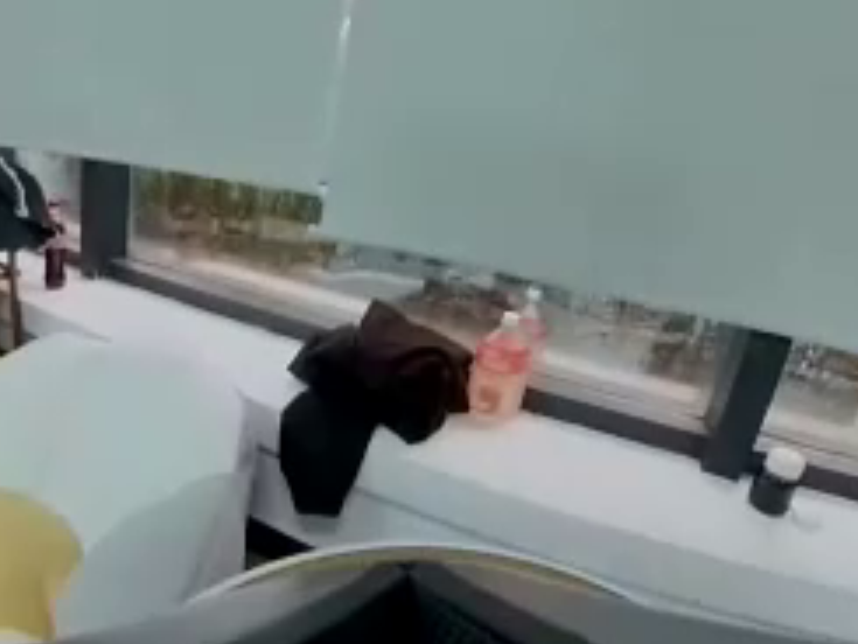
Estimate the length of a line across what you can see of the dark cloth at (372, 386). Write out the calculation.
Real size ≈ 35.0 cm
Opposite edges: (280, 463), (437, 333)
Apparent size = √((437 − 280)² + (463 − 333)²) = 204 px
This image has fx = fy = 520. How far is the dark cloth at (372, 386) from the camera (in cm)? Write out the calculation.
Distance = focal length × real size / apparent size = 520 × 35.0 / 204 = 89.2 cm
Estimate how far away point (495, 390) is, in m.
0.969
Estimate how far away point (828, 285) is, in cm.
71.5
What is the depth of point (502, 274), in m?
0.901
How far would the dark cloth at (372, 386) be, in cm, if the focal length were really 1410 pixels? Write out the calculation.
Distance = focal length × real size / apparent size = 1410 × 35.0 / 204 = 241.9 cm
